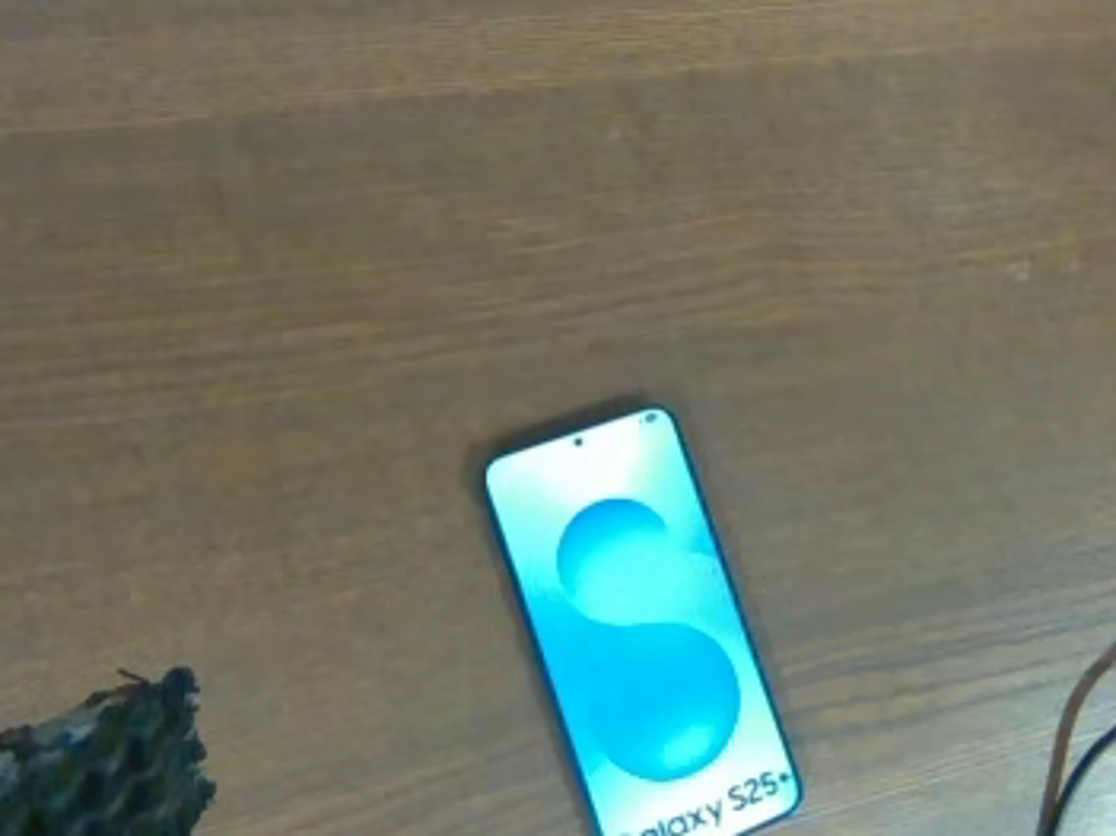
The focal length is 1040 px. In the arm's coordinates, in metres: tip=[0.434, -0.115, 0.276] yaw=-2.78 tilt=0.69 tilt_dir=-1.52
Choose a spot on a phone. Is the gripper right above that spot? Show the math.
Phone: pixel (621, 580)
Where the gripper would land: (489, 634)
Gap right in the image ≈ 0.046 m
Gap up in the image ≈ 0.019 m
Image right, in the arm's axes = (cos(yaw), sin(yaw)) = (cos(-2.78), sin(-2.78)) = (-0.935, -0.354)
Image up, in the arm's axes = (-sin(yaw), cos(yaw)) = (0.354, -0.935)
Move = gap right × image right + gap up × image up = 0.046 × (-0.935, -0.354) + 0.019 × (0.354, -0.935) = (-0.036, -0.034) m
New position = tip + move = (0.434, -0.115) + (-0.036, -0.034) = (0.398, -0.149) m
Distance to move = √((-0.036)² + (-0.034)²) = 0.050 m
Lined up (within 0.02 m)? 0.050 ≥ 0.02, so no
